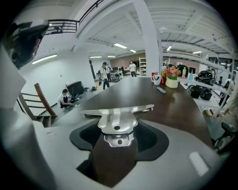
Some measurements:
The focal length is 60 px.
From the viewpoint of this photo, the dark brown table @ (148,92) is 41 cm away.
From the viewpoint of this photo, the spot at (102,103) is 39 cm away.
From the viewpoint of this photo, the spot at (114,42) is 261 cm away.
From the viewpoint of this photo, the spot at (71,65) is 239 cm away.
From the viewpoint of this photo, the spot at (149,70) is 84 cm away.
From the viewpoint of this photo, the spot at (119,103) is 36 cm away.
distance from the dark brown table @ (148,92) to the spot at (161,48) is roughly 83 cm
